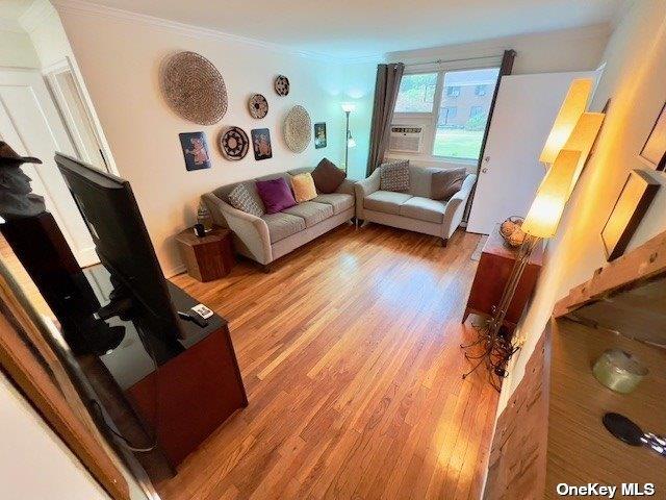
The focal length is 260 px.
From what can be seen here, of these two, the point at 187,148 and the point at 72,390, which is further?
the point at 187,148

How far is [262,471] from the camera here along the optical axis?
4.05ft

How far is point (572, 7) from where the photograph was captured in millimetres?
2092

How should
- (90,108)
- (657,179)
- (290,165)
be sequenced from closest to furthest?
(657,179) < (90,108) < (290,165)

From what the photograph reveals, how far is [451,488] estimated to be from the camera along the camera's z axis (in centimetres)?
119

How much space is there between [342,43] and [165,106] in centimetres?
209

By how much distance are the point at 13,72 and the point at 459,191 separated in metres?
4.47

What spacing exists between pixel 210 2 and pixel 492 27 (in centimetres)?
252

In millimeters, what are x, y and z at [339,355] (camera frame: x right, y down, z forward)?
(47, 730, 1821)

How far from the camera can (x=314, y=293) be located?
2461 mm

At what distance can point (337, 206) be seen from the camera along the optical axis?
3.46m

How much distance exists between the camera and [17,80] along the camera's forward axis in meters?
2.26

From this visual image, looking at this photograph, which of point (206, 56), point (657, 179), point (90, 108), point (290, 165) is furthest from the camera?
point (290, 165)

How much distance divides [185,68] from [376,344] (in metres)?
2.92

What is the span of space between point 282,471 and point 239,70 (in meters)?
3.48

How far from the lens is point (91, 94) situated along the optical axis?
2006 millimetres

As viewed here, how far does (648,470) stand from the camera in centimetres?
44

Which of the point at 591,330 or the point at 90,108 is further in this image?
the point at 90,108

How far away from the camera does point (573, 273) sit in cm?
99

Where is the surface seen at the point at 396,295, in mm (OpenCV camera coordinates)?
(588, 416, 2422)

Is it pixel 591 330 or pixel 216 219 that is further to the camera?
pixel 216 219

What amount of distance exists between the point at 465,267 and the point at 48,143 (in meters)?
4.34

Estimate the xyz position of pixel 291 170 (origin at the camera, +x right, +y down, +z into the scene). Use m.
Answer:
(-0.58, -1.12, 3.71)
